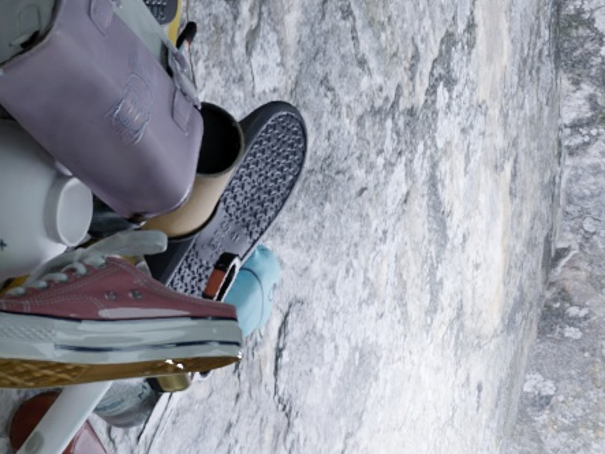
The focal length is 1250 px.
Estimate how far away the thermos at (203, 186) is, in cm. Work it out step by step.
Edge pixels: (231, 114), (169, 238)
True size across the line of sight: about 11.0 cm
Size in the image = sqrt((231 - 169)^2 + (238 - 114)^2) = 139 px
Depth = focal length * true size / size in the image = 1250 * 11.0 / 139 = 98.9 cm
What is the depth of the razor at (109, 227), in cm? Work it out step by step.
Edge pixels: (94, 196), (184, 390)
True size across the line of sight: about 16.7 cm
Size in the image = sqrt((184 - 94)^2 + (390 - 196)^2) = 214 px
Depth = focal length * true size / size in the image = 1250 * 16.7 / 214 = 97.5 cm
